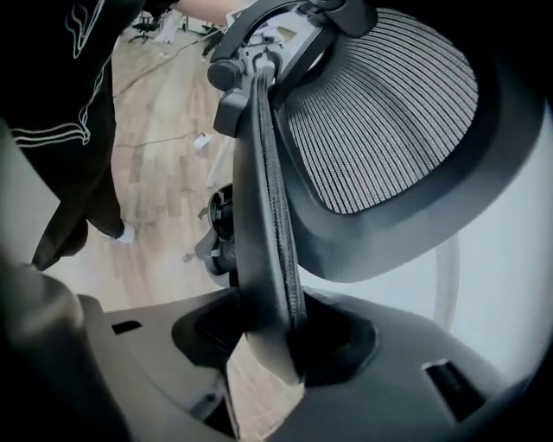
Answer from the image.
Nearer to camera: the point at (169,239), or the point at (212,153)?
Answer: Looks like the point at (169,239).
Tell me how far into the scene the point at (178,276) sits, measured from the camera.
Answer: Somewhere near 0.732 m.
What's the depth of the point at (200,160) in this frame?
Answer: Roughly 0.990 m from the viewpoint.
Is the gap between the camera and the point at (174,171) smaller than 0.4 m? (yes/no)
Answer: no
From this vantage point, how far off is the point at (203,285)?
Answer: That's 0.844 m.
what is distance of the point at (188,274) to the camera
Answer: Roughly 0.791 m.
